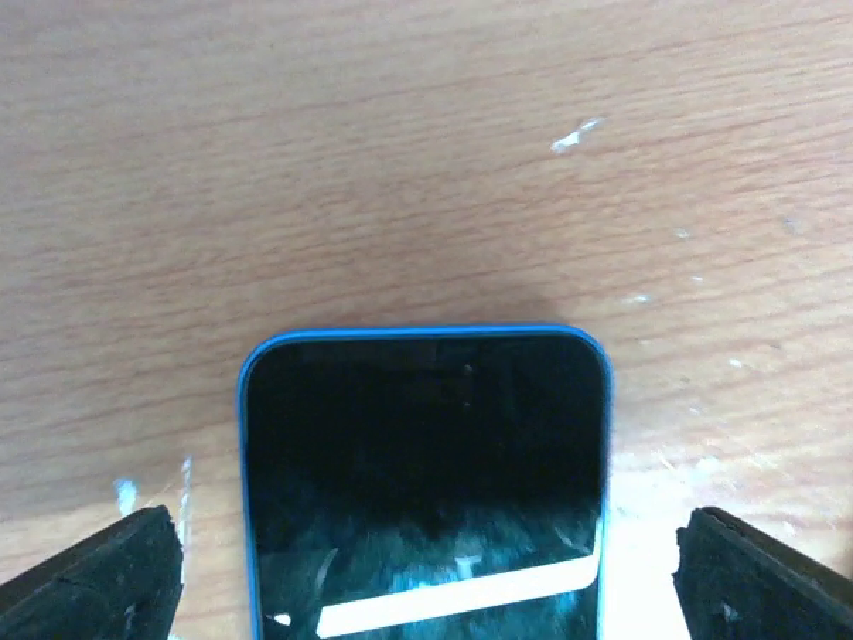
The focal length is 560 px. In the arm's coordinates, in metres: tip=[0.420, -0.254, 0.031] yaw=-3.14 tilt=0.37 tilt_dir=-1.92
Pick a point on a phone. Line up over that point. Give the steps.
Phone: pixel (422, 482)
Spot straight below the gripper: (416, 505)
Offset right in the image: about 0.001 m
Offset up in the image: about 0.005 m
Image right, in the arm's axes = (cos(yaw), sin(yaw)) = (cos(-3.14), sin(-3.14)) = (-1.000, -0.002)
Image up, in the arm's axes = (-sin(yaw), cos(yaw)) = (0.002, -1.000)
Move = offset right * image right + offset up * image up = 0.001 * (-1.000, -0.002) + 0.005 * (0.002, -1.000) = (-0.001, -0.005) m
New position = tip + move = (0.420, -0.254) + (-0.001, -0.005) = (0.419, -0.259) m
Length of the move = sqrt((-0.001)^2 + (-0.005)^2) = 0.005 m
Lined up before the move (within 0.02 m)? 0.005 < 0.02, so yes
